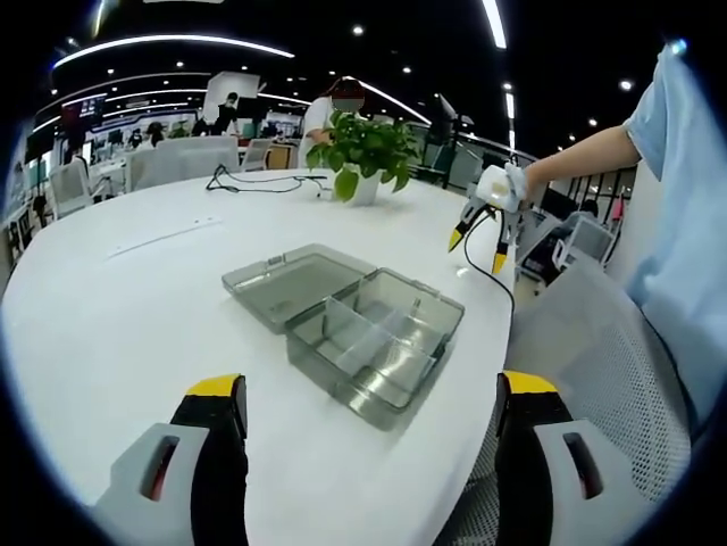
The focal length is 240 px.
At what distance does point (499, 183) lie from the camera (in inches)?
11.96

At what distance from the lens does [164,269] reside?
0.26 meters

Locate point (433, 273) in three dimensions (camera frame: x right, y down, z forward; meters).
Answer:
(0.114, 0.004, 0.419)

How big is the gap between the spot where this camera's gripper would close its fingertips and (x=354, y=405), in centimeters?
8.1

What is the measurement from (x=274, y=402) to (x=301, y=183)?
2.851ft

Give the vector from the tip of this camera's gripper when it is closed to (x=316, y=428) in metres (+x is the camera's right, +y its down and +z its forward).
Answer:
(-0.044, 0.061, 0.035)

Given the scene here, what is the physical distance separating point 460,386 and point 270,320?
0.20 m

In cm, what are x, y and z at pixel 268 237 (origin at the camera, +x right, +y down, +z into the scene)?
(-18.7, -6.3, 41.3)

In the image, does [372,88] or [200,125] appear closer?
[200,125]

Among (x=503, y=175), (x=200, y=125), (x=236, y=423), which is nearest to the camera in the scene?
(x=236, y=423)

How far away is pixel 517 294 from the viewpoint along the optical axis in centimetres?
209.0

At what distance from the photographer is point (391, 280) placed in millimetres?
292

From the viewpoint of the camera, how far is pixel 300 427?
148 mm

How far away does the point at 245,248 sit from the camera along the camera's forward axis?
361mm

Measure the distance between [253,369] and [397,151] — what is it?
2.125 ft

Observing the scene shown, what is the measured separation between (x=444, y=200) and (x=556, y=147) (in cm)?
486.3

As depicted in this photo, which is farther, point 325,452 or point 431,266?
point 431,266

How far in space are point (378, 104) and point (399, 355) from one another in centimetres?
578.7

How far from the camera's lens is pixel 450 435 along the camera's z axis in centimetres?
16.1

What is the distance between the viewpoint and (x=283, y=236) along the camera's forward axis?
1.412ft

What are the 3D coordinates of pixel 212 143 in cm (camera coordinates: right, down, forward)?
(-74.7, -60.7, 84.3)

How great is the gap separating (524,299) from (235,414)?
2518 mm

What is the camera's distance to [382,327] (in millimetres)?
270

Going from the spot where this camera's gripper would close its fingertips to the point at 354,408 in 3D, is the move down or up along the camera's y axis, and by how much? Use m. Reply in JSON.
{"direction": "down", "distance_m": 0.055}

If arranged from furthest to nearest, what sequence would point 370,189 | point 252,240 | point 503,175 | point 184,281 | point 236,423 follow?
1. point 370,189
2. point 252,240
3. point 503,175
4. point 184,281
5. point 236,423

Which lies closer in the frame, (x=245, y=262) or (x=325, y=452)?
(x=325, y=452)

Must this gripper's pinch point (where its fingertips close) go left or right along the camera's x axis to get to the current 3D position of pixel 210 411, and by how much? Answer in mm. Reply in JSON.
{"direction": "left", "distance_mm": 63}
